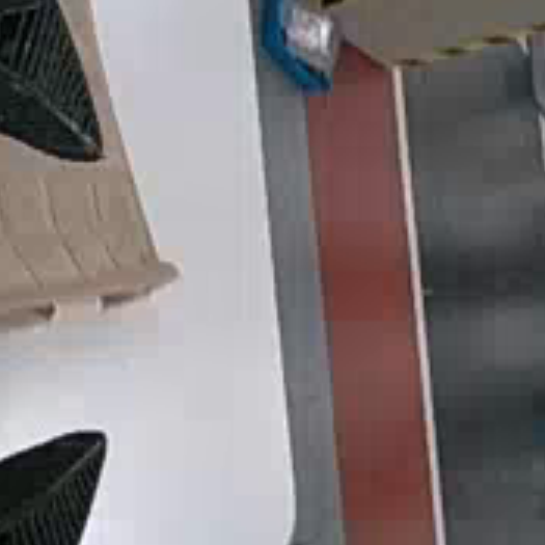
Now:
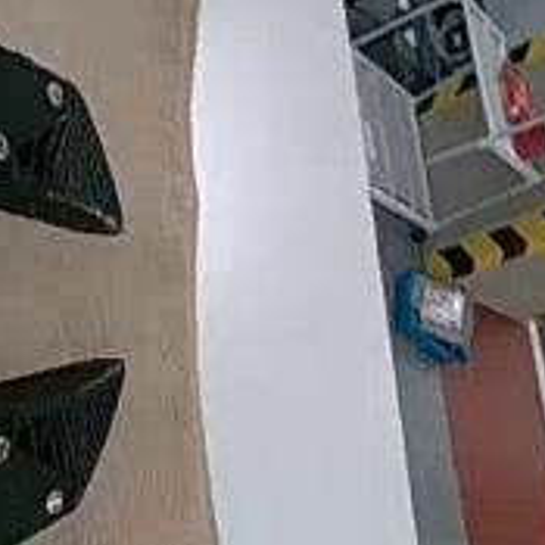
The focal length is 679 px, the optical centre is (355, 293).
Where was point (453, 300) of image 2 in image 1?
[320, 24]
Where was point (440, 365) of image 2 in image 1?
[304, 93]
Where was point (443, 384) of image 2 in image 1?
[306, 115]
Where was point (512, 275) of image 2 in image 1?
[380, 10]
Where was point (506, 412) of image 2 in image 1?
[364, 151]
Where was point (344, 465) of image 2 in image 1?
out of view
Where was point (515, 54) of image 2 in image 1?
out of view
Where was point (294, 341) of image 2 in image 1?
out of view
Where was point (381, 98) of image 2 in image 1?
out of view
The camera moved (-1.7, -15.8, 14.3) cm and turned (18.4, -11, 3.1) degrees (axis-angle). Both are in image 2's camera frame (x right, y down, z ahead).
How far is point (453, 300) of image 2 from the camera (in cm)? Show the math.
Same point in image 1: (320, 24)
Lens distortion: small
With the camera's turn undone = (320, 24) rotated by (-18.4, 11, -3.1) degrees = (442, 253)
Parallax in y = 253 − 300 = -47 px
Pixels from centre = 253 − 293 = -40 px
Depth = (focal length × move down − pixels from centre × move ahead) / parallax = (679 × (-15.8) − (-40) × 14.3) / (-47) = (-10728.2 − (-572)) / (-47) = -10156.2 / (-47) = 216.1 cm
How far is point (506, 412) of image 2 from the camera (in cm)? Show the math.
Same point in image 1: (364, 151)
Lens distortion: small
With the camera's turn undone = (364, 151) rotated by (-18.4, 11, -3.1) degrees = (494, 367)
Parallax in y = 367 − 412 = -45 px
Pixels from centre = 367 − 293 = 74 px
Depth = (focal length × move down − pixels from centre × move ahead) / parallax = (679 × (-15.8) − 74 × 14.3) / (-45) = (-10728.2 − 1058.2) / (-45) = -11786.4 / (-45) = 261.9 cm
